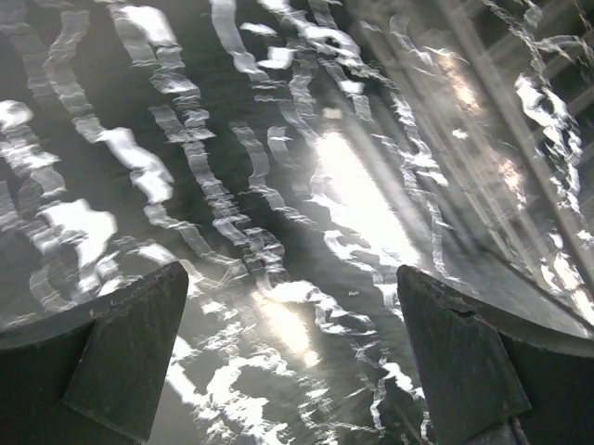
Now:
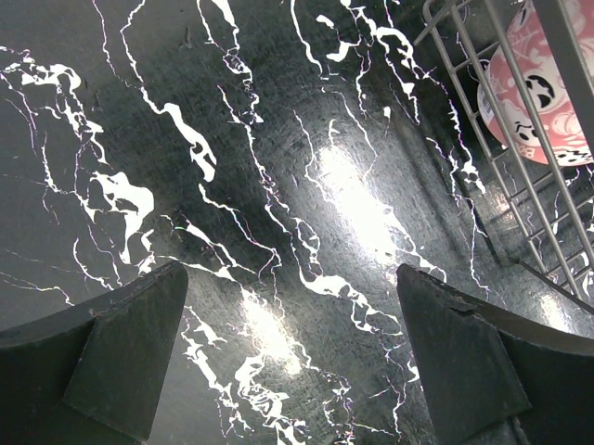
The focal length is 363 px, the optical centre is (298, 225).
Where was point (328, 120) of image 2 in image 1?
[275, 129]
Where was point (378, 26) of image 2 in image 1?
[313, 26]
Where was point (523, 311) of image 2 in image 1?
[494, 298]
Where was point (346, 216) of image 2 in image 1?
[302, 222]
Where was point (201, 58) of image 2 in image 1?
[135, 80]
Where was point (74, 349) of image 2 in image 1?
on the gripper
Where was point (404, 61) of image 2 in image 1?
[345, 61]
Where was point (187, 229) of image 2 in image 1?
[143, 251]
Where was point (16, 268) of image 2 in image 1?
out of view
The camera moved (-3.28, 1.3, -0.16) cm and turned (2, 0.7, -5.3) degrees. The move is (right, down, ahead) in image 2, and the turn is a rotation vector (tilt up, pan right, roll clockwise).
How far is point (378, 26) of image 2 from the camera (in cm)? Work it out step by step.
Match in image 1: (313, 26)
Lens distortion: small
Corrected for the turn = (313, 26) rotated by (-2, -0.7, 5.3) degrees = (326, 44)
Parallax in x = 326 - 378 = -52 px
Pixels from centre = 326 - 298 = 28 px
Depth = (focal length * move right - pixels from centre * move ahead) / parallax = (363 * (-3.28) - 28 * (-0.16)) / (-52) = (-1190.64 - (-4.48)) / (-52) = -1186.16 / (-52) = 22.8 cm
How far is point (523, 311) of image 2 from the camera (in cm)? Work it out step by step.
Match in image 1: (494, 298)
Lens distortion: small
Corrected for the turn = (494, 298) rotated by (-2, -0.7, 5.3) degrees = (482, 328)
Parallax in x = 482 - 523 = -41 px
Pixels from centre = 482 - 298 = 184 px
Depth = (focal length * move right - pixels from centre * move ahead) / parallax = (363 * (-3.28) - 184 * (-0.16)) / (-41) = (-1190.64 - (-29.44)) / (-41) = -1161.2 / (-41) = 28.3 cm
